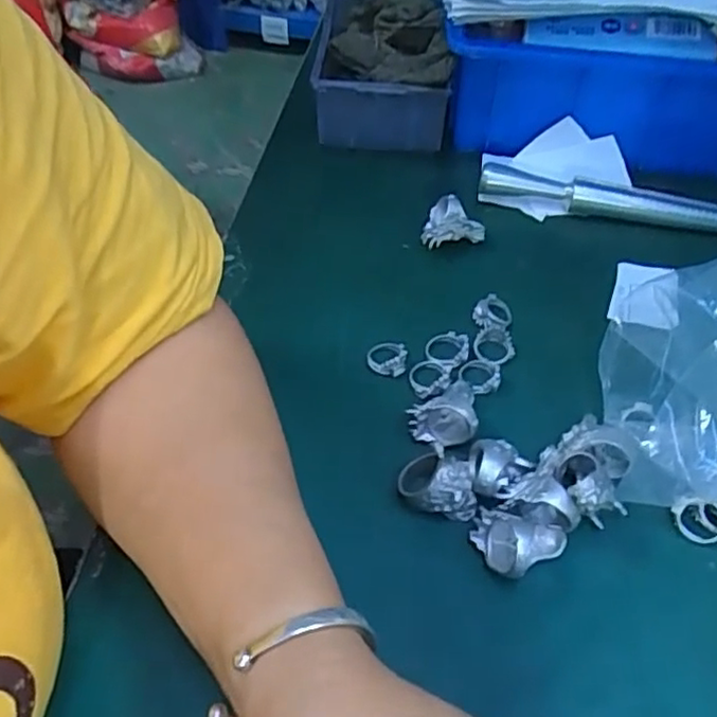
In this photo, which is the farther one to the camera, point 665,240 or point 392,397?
point 665,240

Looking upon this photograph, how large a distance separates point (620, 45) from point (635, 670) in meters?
0.360

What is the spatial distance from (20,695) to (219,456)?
92 millimetres

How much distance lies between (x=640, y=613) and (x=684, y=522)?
48 mm

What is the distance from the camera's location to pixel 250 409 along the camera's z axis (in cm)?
25.7

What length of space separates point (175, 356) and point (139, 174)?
7.1 cm

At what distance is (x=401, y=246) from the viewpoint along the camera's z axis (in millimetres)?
429

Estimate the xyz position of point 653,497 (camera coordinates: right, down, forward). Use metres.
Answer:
(0.134, 0.063, 0.299)

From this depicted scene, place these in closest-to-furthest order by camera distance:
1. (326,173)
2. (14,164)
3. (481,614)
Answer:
(14,164)
(481,614)
(326,173)

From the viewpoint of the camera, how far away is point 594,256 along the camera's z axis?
423 millimetres

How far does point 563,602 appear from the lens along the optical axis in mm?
287

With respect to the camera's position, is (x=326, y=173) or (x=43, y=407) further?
(x=326, y=173)

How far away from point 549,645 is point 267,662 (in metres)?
0.134

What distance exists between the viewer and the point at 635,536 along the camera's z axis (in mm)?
305

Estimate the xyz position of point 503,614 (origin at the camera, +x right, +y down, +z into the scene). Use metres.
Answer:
(0.061, 0.108, 0.281)

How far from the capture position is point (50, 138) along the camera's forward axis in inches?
7.90

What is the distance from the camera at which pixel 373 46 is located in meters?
0.496

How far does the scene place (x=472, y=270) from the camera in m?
0.407

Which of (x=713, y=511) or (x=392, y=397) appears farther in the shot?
(x=392, y=397)

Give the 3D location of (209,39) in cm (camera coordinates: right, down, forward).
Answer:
(-52.0, -111.5, 238.7)

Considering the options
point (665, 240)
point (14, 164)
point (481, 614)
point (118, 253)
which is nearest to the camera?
point (14, 164)

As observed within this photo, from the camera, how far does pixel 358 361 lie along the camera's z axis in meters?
0.371

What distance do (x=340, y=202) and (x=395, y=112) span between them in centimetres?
7.2
